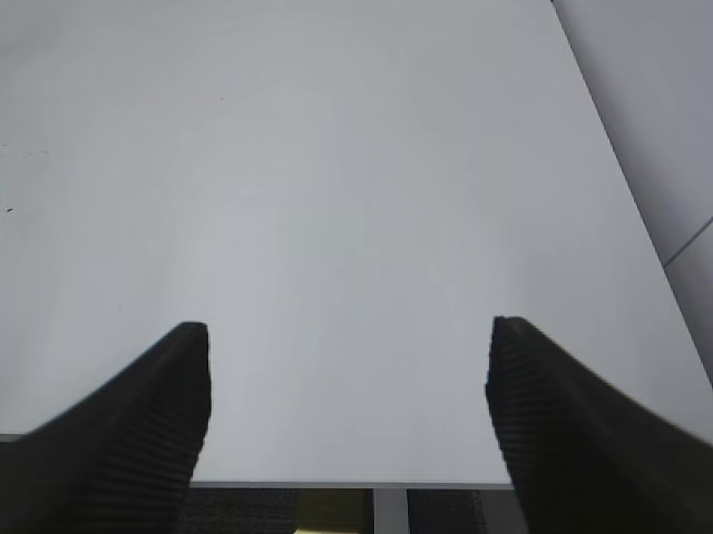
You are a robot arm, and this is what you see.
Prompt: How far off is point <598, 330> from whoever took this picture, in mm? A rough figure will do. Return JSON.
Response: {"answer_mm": 399}

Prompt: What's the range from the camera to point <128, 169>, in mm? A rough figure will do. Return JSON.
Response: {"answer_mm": 435}

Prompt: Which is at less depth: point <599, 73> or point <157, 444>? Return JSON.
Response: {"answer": "point <157, 444>"}

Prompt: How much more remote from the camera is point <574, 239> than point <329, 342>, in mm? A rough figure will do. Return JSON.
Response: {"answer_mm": 77}

